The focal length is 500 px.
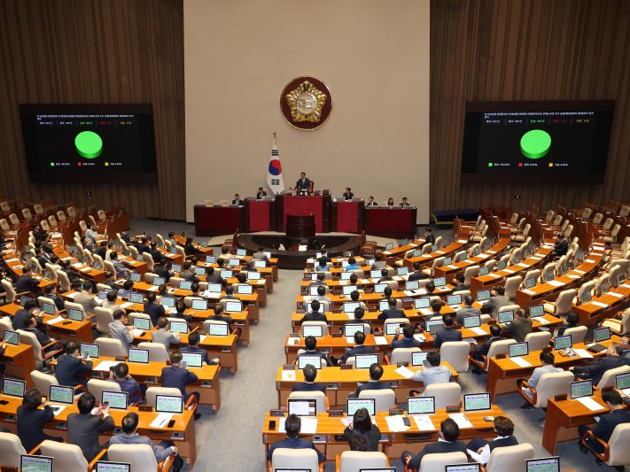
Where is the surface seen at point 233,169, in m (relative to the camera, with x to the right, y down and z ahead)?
(-3.61, -2.94, 22.13)

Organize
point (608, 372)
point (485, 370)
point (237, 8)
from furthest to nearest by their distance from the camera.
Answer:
1. point (237, 8)
2. point (485, 370)
3. point (608, 372)

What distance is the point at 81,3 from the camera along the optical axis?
71.3 feet

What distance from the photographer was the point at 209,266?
13673 mm

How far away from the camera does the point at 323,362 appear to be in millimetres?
7877

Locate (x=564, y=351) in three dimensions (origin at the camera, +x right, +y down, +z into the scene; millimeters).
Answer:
(4106, 1894, 8290)

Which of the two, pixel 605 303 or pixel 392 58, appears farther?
pixel 392 58

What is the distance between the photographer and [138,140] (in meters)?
22.4

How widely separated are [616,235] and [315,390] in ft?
44.3

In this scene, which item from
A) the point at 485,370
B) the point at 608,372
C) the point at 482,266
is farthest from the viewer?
the point at 482,266

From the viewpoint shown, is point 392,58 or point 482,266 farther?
point 392,58

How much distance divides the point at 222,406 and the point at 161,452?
2397 millimetres

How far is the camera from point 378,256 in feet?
47.6

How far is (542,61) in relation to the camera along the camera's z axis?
69.4 ft

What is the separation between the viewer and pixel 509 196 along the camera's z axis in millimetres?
22730

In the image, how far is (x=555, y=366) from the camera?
8.09m

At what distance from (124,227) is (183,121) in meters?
5.42

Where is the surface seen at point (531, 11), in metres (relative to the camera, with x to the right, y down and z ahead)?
(8.90, -9.24, 20.76)

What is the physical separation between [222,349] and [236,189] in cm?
1405

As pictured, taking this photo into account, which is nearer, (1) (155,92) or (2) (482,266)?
(2) (482,266)

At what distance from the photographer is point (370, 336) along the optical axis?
8983 millimetres

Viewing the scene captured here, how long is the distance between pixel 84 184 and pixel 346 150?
41.1 feet

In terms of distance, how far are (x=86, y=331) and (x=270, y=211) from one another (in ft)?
37.2
